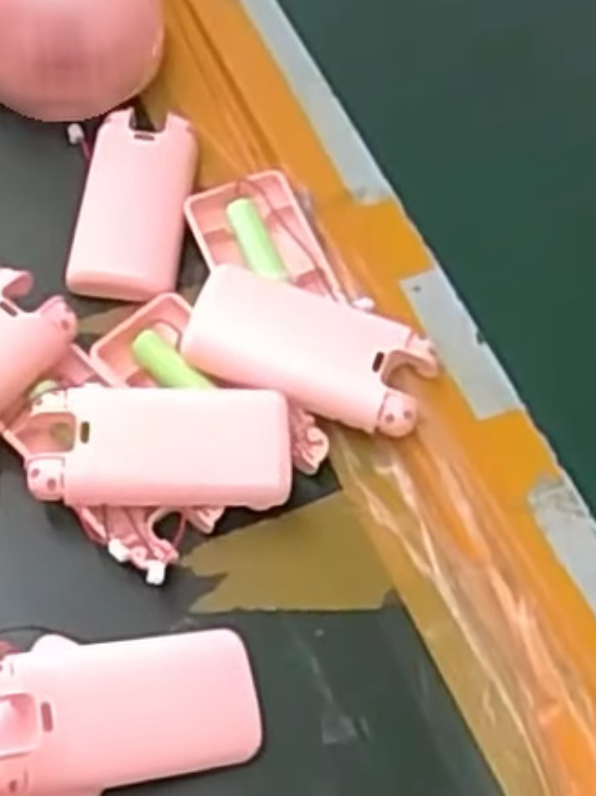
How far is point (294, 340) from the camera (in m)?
0.436
